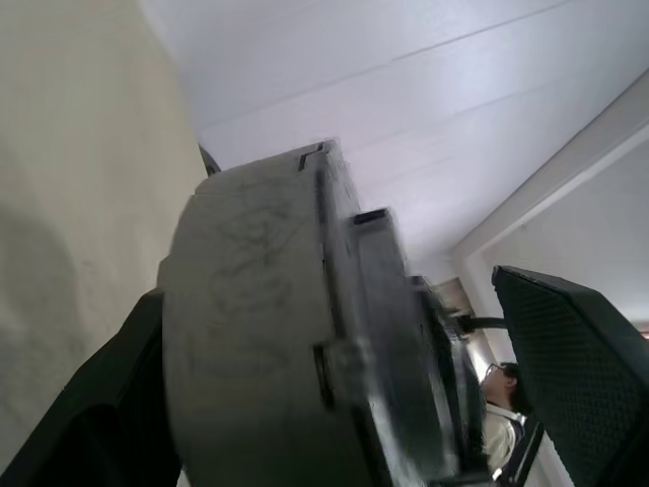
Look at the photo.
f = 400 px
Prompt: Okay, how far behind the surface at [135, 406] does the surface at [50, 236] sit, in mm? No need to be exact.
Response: 126 millimeters

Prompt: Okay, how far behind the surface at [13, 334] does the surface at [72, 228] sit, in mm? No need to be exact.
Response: 63 millimeters

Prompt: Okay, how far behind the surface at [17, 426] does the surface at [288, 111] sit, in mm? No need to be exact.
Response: 778 millimeters

